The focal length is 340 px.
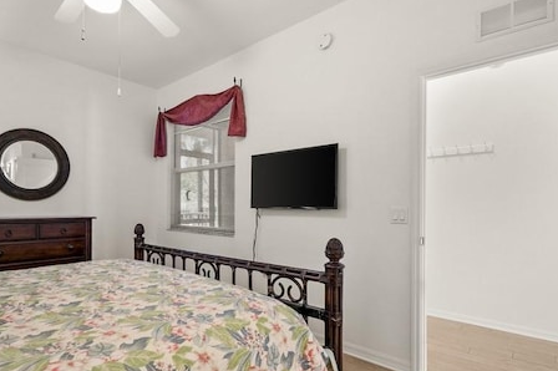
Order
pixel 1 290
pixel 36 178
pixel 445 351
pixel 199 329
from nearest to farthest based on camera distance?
1. pixel 199 329
2. pixel 1 290
3. pixel 445 351
4. pixel 36 178

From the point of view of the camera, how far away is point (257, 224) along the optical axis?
3216 mm

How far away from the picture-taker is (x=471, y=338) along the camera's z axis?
299 cm

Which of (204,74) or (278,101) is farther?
(204,74)

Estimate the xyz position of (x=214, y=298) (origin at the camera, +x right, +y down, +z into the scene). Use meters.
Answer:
(-0.28, 0.49, 1.41)

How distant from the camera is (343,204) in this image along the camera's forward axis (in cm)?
267

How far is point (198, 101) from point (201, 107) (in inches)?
3.4

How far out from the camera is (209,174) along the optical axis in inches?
153

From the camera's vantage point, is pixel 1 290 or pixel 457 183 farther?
pixel 457 183

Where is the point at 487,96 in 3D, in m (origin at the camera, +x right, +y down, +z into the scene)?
(1.96, -0.83, 3.51)

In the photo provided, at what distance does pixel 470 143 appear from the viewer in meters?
3.57

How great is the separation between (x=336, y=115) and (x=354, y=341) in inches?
68.7

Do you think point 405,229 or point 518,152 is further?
point 518,152

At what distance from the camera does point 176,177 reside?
4221 mm

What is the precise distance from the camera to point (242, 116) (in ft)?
10.9

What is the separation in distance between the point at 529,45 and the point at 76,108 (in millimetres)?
3885

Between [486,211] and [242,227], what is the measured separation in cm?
234

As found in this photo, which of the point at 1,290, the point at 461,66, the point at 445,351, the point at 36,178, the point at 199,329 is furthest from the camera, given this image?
the point at 36,178

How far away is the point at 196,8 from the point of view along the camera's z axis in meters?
2.73

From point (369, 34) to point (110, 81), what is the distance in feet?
9.56

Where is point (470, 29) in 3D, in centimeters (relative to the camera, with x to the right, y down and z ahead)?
(114, -93, 225)

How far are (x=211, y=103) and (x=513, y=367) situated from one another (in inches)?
133

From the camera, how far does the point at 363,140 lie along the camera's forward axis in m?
2.61
